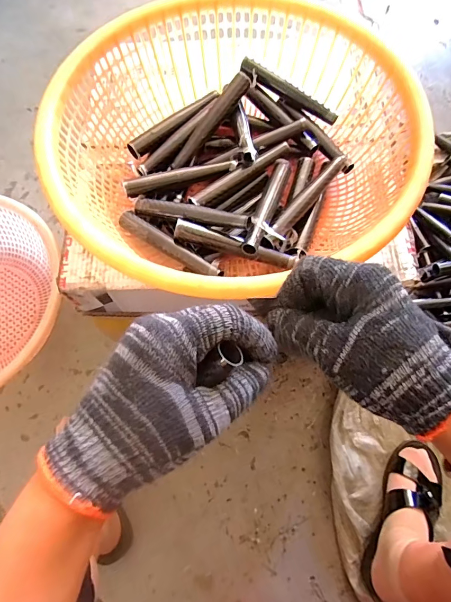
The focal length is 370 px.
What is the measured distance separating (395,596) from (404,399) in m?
0.482

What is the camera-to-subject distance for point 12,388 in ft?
2.294

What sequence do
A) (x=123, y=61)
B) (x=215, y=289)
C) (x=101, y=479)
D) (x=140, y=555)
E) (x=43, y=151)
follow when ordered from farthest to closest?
(x=140, y=555) > (x=123, y=61) > (x=43, y=151) > (x=215, y=289) > (x=101, y=479)

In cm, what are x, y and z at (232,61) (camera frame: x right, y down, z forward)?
(1.0, -33.5, 51.8)

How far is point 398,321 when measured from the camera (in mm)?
202

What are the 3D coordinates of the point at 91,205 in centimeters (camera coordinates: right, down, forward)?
(-15.3, -11.0, 42.5)

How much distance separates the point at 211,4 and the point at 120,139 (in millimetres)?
200

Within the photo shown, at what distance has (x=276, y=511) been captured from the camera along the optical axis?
629 millimetres

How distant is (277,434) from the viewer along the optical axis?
672 mm

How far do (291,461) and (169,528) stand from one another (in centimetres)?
23.6

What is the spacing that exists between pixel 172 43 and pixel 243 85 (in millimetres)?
112

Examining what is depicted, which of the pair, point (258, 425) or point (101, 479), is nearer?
point (101, 479)

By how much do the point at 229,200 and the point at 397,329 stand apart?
31.6 cm

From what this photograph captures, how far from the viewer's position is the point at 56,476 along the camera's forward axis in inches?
6.91

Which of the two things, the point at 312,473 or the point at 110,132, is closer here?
the point at 110,132

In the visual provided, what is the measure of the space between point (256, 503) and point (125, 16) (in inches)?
28.80

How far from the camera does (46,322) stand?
62.8cm

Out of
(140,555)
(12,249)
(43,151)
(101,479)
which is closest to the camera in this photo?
(101,479)

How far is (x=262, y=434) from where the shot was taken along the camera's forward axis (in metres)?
0.673

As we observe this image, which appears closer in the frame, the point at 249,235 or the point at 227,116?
the point at 249,235

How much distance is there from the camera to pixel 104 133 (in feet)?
1.565

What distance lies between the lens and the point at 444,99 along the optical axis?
0.937m

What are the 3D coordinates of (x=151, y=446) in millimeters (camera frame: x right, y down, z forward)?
(-37, 72, 182)
